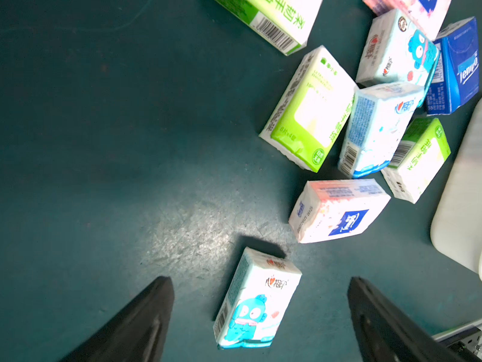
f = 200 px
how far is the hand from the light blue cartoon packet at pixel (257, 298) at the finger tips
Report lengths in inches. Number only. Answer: 3.1
